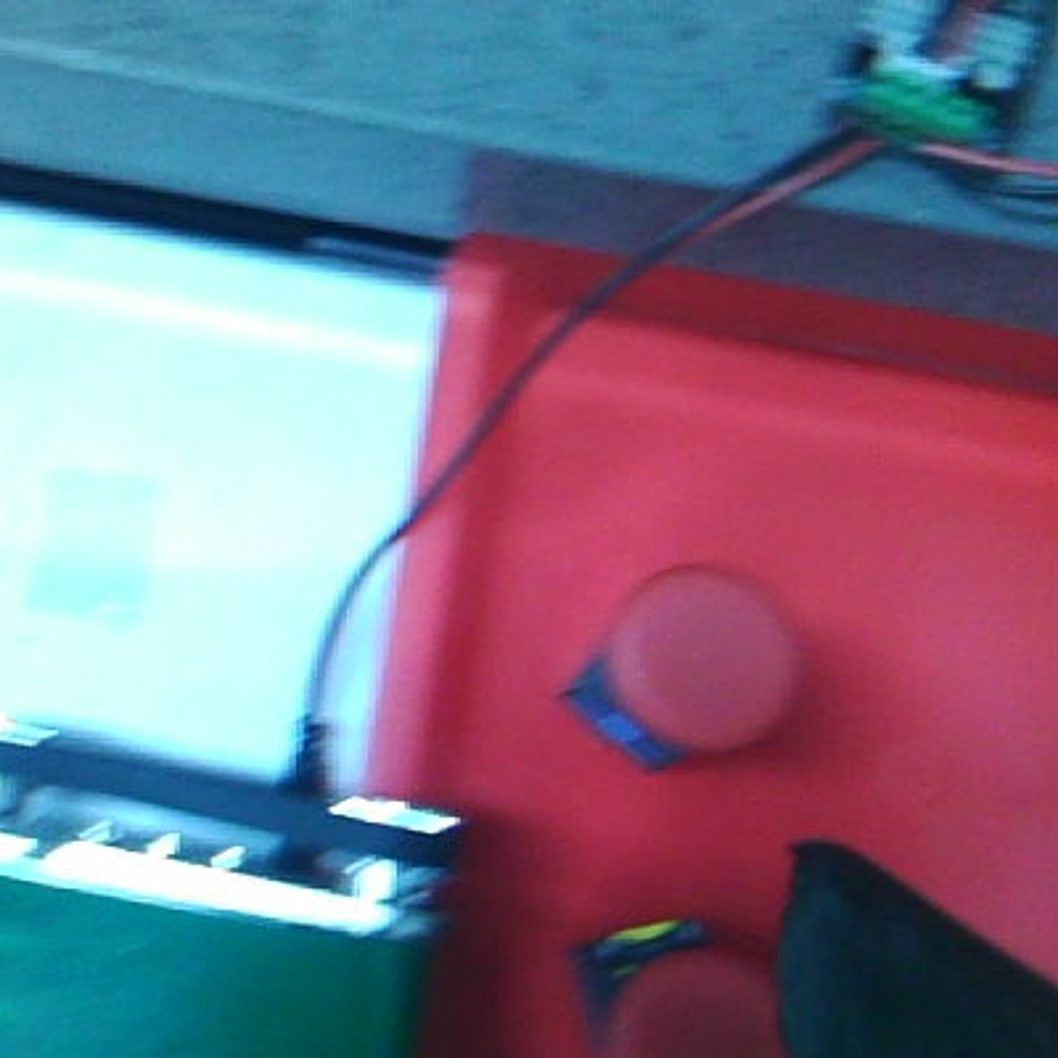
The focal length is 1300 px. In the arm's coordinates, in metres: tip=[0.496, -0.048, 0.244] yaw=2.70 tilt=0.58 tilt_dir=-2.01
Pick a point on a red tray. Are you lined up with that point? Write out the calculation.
Red tray: at (964, 501)
Going straight down, the gripper lands at: (381, 927)
Offset right in the picture ≈ 0.152 m
Offset up in the picture ≈ 0.102 m
Picture right, in the arm's axes = (cos(yaw), sin(yaw)) = (cos(2.70), sin(2.70)) = (-0.904, 0.427)
Picture up, in the arm's axes = (-sin(yaw), cos(yaw)) = (-0.427, -0.904)
Move = offset right × picture right + offset up × picture up = 0.152 × (-0.904, 0.427) + 0.102 × (-0.427, -0.904) = (-0.181, -0.027) m
Target = tip + move = (0.496, -0.048) + (-0.181, -0.027) = (0.315, -0.075) m
Length of the move = √((-0.181)² + (-0.027)²) = 0.183 m
Lined up (within 0.02 m)? 0.183 ≥ 0.02, so no
